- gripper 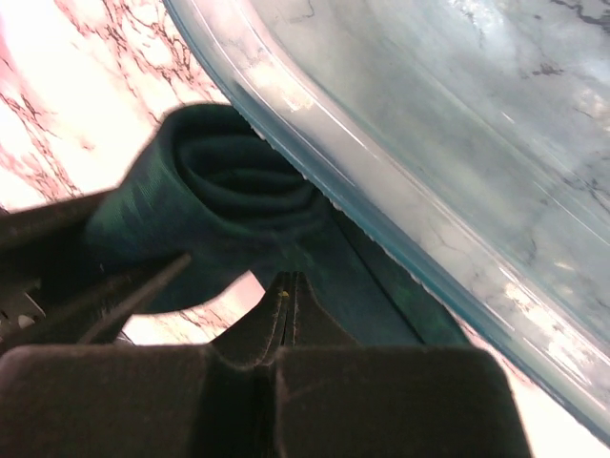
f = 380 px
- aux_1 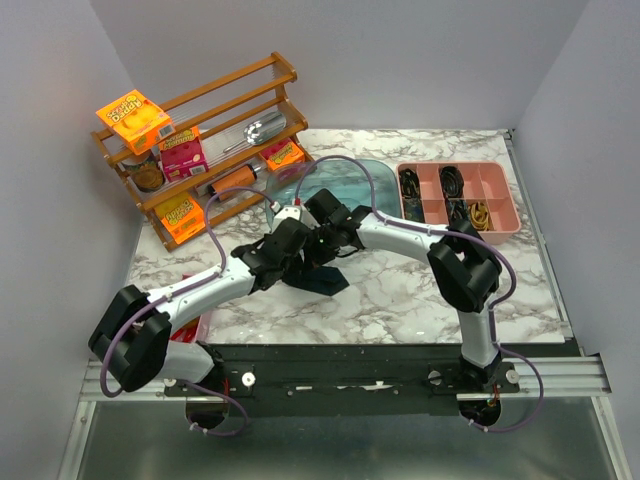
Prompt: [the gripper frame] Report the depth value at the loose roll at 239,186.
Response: 117 mm

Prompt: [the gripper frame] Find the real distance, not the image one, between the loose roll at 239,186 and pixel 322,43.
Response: 69 mm

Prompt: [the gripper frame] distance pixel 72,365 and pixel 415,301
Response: 145 mm

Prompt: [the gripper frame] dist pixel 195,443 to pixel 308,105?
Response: 61 mm

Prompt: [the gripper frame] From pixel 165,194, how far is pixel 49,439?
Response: 66 mm

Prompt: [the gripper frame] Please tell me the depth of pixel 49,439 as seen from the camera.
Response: 29 mm

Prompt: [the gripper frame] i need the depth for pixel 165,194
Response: 89 mm

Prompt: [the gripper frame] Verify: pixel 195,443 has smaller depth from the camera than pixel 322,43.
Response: yes

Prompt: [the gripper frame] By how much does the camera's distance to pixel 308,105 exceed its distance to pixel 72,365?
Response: 42 mm

